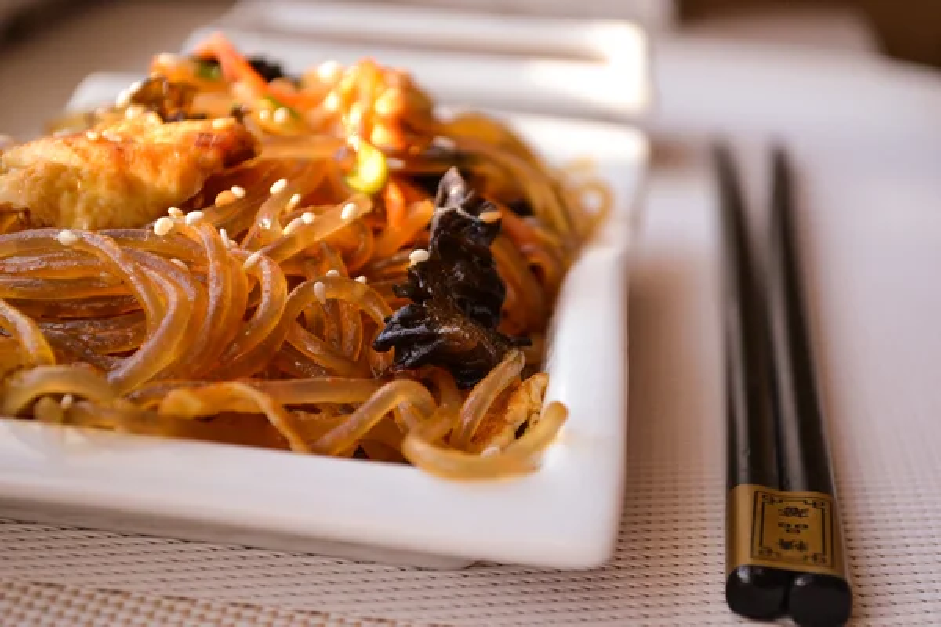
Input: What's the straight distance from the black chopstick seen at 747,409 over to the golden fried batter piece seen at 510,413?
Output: They're about 5.2 centimeters apart.
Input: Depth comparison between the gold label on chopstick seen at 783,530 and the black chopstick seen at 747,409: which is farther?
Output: The black chopstick is the more distant one.
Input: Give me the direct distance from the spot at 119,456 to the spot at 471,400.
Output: approx 5.5 centimeters
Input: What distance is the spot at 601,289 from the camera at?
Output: It's roughly 26.8 centimeters from the lens.
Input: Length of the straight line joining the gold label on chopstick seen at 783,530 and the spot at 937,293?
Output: Straight line: 13.1 centimeters.
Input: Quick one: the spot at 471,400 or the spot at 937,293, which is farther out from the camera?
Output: I'd go with the spot at 937,293.
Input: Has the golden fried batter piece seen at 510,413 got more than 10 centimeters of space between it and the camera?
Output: Yes
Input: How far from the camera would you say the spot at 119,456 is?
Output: The depth is 21.2 centimeters.
